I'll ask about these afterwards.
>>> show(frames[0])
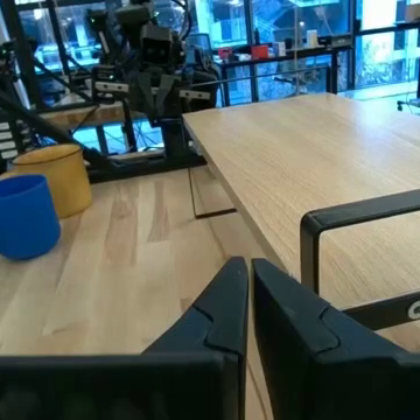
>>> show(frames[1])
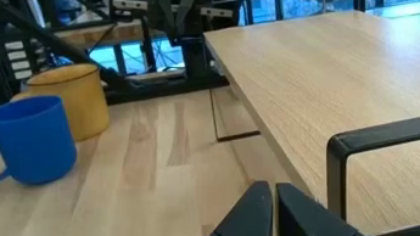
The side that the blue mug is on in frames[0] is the left.
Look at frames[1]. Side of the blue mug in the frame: left.
